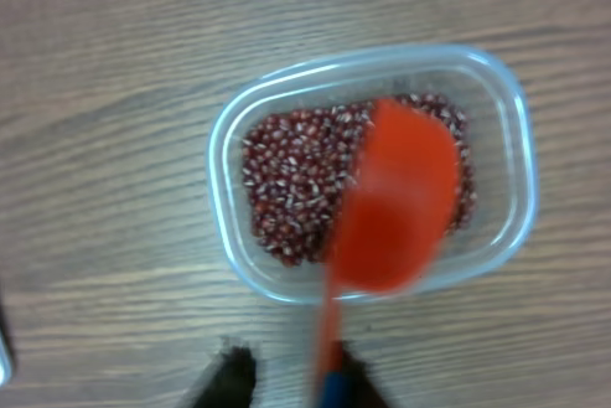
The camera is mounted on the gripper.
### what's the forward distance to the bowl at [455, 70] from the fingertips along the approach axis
About 138 mm.

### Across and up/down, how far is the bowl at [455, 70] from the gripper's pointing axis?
Right 76 mm, then up 57 mm.

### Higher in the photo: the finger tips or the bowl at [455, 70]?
The bowl at [455, 70].

